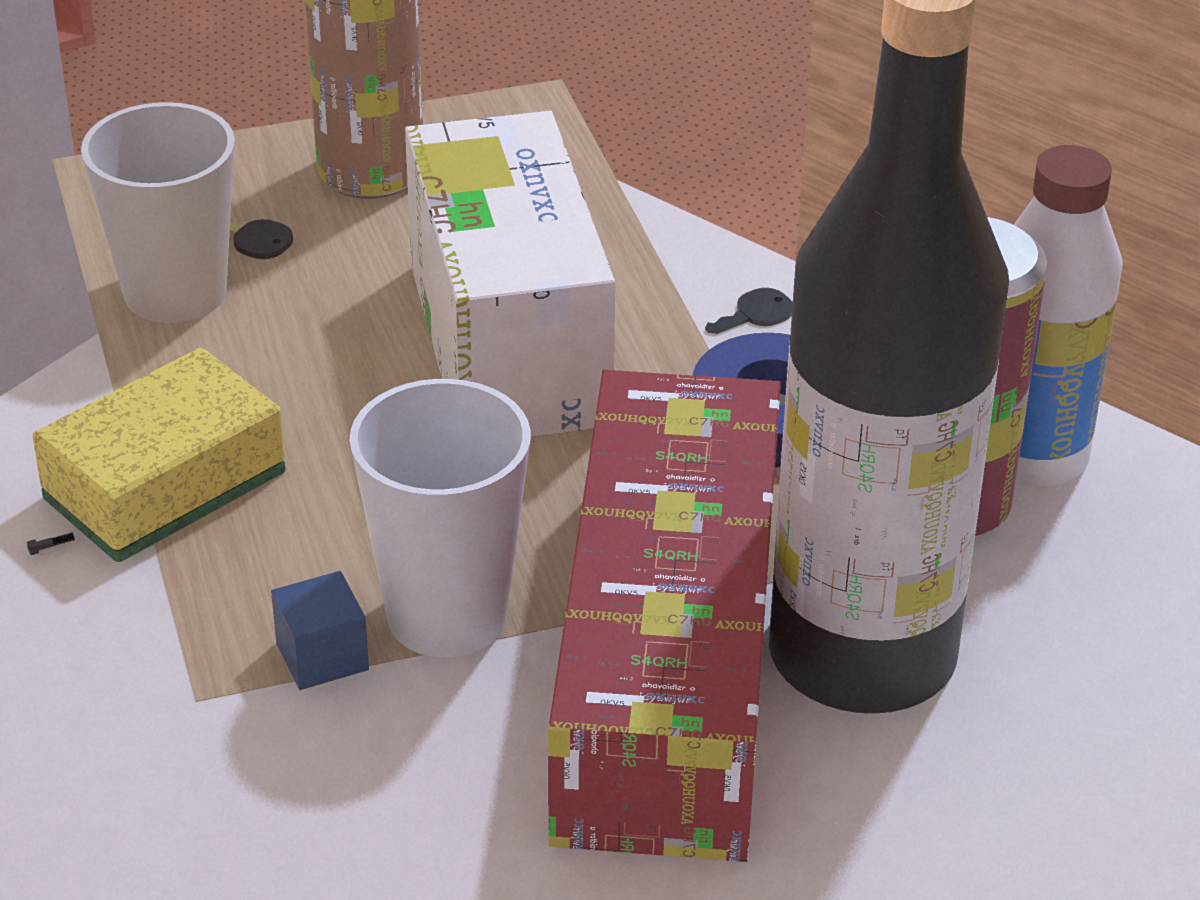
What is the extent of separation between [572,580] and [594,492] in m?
0.051

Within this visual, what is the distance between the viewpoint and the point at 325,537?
1.109 metres

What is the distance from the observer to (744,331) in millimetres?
1220

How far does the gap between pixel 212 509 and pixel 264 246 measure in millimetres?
187

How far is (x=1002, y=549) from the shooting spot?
110.8 centimetres

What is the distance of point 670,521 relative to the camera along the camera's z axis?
102.3 centimetres

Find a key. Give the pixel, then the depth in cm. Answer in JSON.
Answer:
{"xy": [261, 238], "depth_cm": 126.5}

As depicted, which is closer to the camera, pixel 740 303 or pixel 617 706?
pixel 617 706

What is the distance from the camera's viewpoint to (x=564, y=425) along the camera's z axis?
3.801ft

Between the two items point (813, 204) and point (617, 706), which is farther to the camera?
point (813, 204)

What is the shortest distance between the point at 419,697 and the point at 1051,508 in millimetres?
287

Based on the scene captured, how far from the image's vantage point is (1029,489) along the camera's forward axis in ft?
3.730

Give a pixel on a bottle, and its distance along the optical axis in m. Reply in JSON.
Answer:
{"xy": [1069, 312], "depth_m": 1.078}

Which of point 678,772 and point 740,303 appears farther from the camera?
point 740,303

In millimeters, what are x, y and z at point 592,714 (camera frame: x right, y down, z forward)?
(-3, 94, 944)

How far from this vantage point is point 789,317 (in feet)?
4.026

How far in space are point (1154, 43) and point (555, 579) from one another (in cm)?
60.2

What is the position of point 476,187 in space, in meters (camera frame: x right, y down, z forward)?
(-0.054, -0.115, 1.165)

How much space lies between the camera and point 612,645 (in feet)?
3.183
